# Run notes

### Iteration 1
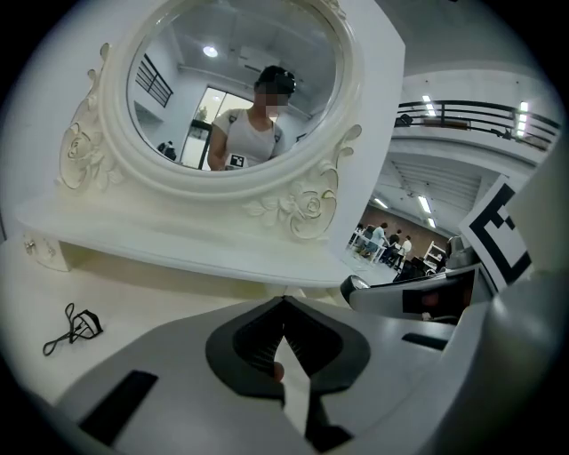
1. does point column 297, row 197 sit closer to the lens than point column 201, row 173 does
nope
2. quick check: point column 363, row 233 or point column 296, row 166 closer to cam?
point column 296, row 166
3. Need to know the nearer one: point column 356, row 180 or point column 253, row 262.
point column 253, row 262

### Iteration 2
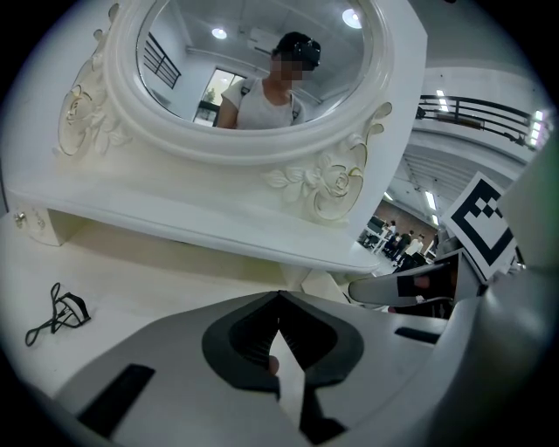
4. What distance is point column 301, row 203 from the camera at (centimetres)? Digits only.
24.8
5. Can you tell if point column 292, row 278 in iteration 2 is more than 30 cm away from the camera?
nope

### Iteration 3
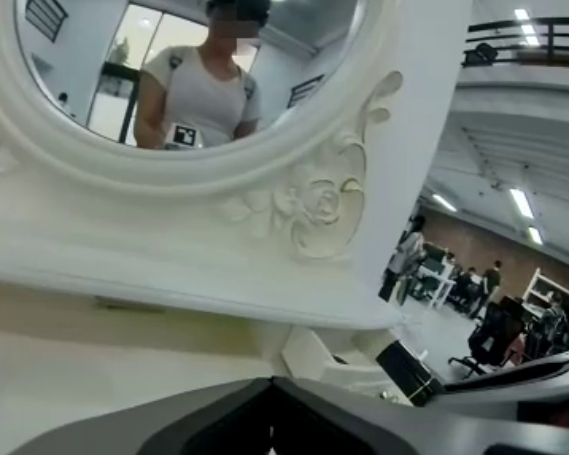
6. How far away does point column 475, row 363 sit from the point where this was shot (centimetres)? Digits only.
225.0
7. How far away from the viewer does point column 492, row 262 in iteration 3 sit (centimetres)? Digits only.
326.2
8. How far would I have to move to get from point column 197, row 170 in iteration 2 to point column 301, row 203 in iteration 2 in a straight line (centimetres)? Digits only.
18.5
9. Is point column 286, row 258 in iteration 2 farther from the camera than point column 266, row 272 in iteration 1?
nope
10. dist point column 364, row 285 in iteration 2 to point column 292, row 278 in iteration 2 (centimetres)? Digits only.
11.6
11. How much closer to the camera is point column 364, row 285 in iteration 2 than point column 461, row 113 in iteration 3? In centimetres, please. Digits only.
194.8
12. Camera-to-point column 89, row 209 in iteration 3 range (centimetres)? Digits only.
21.6
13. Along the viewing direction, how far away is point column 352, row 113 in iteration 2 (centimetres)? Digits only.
17.0
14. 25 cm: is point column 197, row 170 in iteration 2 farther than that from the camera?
nope
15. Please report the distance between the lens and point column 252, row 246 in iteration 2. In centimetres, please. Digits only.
12.4
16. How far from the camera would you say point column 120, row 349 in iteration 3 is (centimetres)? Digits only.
18.9
